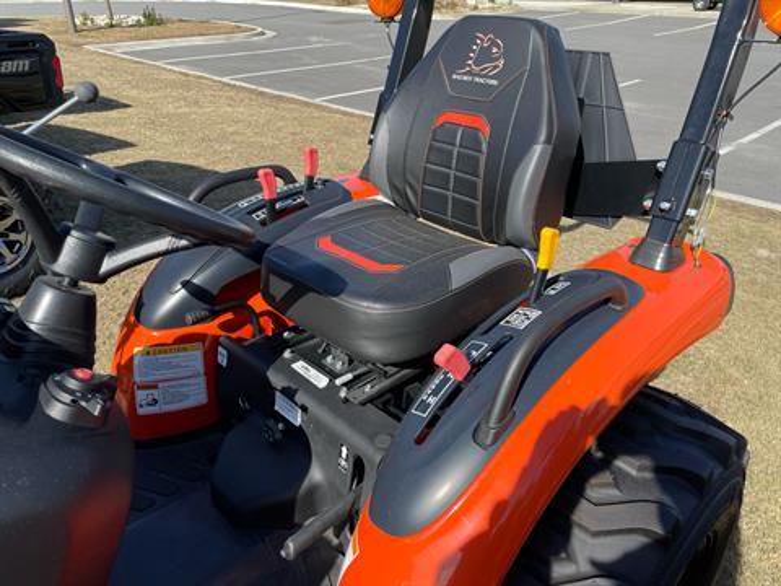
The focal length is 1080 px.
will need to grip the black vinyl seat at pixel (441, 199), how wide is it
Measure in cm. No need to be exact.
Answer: roughly 41 cm
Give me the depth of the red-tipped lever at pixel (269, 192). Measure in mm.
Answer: roughly 2328 mm
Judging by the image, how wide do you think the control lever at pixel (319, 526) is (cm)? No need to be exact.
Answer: roughly 3 cm
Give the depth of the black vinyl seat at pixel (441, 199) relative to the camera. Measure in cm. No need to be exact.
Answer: roughly 239 cm
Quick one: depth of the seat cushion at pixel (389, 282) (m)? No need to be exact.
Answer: roughly 2.04 m
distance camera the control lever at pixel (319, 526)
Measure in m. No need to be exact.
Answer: roughly 1.85 m
